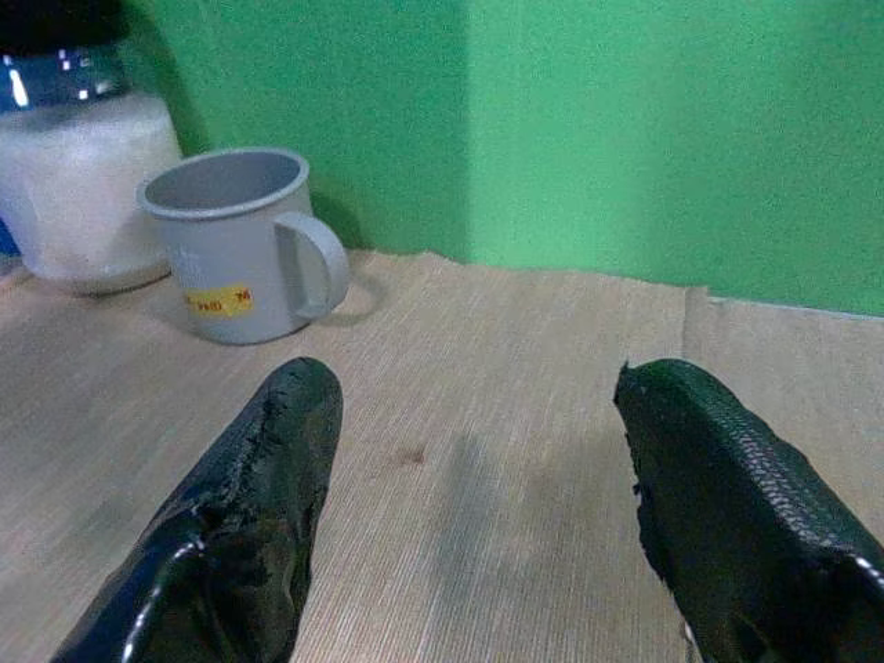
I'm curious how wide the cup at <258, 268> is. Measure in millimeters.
That'd be about 71 millimeters.
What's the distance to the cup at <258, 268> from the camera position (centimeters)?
Estimated at 26.1 centimeters.
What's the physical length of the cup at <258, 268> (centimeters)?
Looks like 10.4 centimeters.
